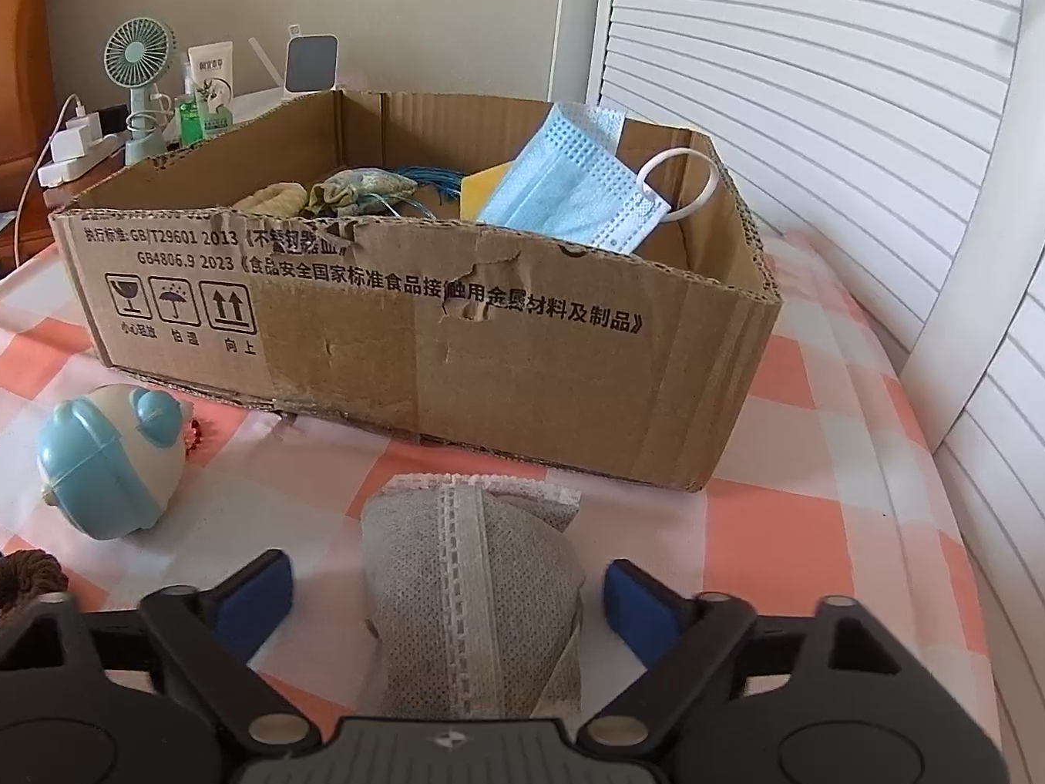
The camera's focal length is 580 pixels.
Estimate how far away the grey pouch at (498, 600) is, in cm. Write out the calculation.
Physical size ≈ 5.1 cm
Edge pixels: (367, 597), (579, 603)
Size in pixels = √((579 − 367)² + (603 − 597)²) = 212 px
Distance = focal length × physical size ÷ size in pixels = 580 × 5.1 ÷ 212 = 14.0 cm
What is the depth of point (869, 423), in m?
0.209
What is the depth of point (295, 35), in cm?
64.0
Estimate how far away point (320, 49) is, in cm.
56.4
